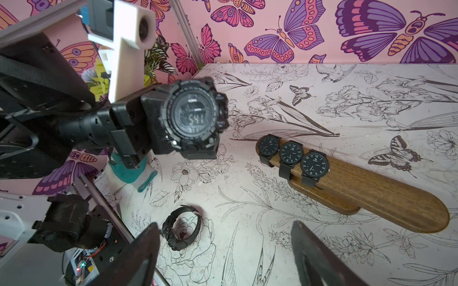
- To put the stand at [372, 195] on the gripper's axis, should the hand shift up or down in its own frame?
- down
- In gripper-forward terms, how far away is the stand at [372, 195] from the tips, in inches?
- roughly 4.1 in
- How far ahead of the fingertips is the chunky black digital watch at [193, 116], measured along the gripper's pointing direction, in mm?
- roughly 47 mm
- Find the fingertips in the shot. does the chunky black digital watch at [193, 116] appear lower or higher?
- higher
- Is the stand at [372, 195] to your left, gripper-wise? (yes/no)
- no
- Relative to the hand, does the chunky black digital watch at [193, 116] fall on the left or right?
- left
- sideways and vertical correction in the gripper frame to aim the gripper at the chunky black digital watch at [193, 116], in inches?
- left: 0.9 in, up: 2.0 in
